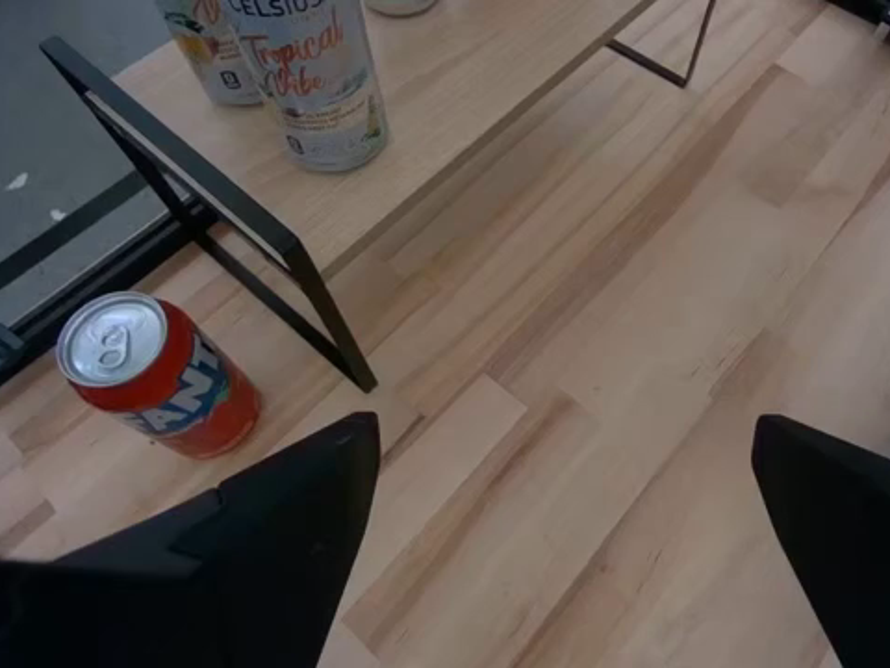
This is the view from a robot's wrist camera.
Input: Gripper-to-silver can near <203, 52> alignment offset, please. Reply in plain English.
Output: To aim the arm at the silver can near <203, 52>, jog it 0.173 meters left and 0.089 meters up.
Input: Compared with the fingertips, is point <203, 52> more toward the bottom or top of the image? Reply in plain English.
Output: Point <203, 52> is closer to the top edge than the fingertips.
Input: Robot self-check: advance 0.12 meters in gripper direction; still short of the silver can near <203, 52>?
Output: Yep
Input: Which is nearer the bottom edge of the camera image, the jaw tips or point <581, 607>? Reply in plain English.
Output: Point <581, 607> is closer to the bottom edge than the jaw tips.
